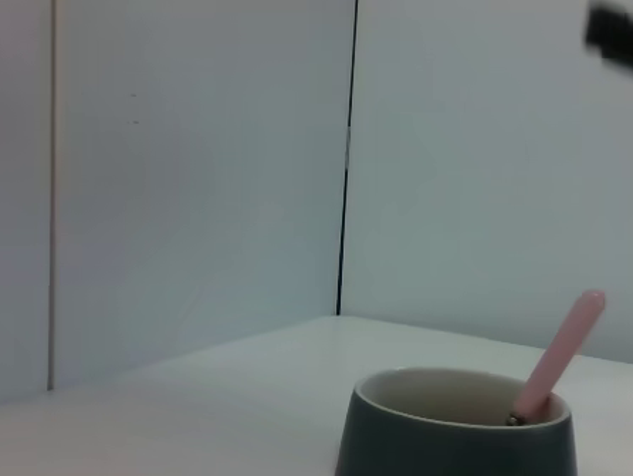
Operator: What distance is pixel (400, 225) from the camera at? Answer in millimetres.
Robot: 922 millimetres
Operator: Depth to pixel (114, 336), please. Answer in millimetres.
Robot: 662 millimetres
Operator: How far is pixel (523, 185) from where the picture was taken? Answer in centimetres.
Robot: 86.2 centimetres
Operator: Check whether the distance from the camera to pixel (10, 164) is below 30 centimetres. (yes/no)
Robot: no
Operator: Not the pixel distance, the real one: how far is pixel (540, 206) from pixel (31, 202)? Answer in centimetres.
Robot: 49.5 centimetres
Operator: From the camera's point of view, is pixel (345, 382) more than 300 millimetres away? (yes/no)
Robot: yes
